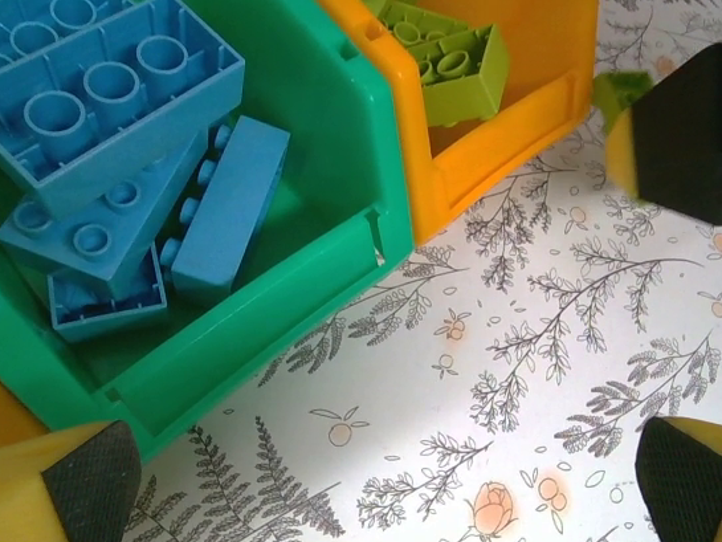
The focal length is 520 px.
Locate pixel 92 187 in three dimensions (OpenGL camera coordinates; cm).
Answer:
(-6.8, 2.1, -13.1)

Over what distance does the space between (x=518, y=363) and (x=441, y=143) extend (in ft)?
0.321

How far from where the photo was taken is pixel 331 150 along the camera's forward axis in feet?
0.576

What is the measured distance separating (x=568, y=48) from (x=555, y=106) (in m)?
0.027

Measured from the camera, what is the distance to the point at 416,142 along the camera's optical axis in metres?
0.163

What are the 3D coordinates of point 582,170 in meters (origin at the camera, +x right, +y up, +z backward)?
(0.117, 0.053, -0.266)

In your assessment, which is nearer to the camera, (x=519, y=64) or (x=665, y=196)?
(x=665, y=196)

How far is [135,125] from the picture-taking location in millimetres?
127

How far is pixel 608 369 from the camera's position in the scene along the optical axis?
22.9cm

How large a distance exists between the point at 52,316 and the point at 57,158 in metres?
0.049

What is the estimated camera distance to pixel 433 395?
0.669ft

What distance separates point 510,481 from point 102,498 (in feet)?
0.520

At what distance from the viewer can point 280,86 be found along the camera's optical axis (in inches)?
6.94

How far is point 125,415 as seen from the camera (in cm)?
13.3

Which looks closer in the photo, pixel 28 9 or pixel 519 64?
pixel 28 9

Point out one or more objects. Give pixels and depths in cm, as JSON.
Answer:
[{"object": "lime bricks", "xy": [457, 69], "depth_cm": 18.5}]

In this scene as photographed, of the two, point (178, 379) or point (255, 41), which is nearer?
point (178, 379)

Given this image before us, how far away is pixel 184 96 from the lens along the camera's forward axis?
133mm
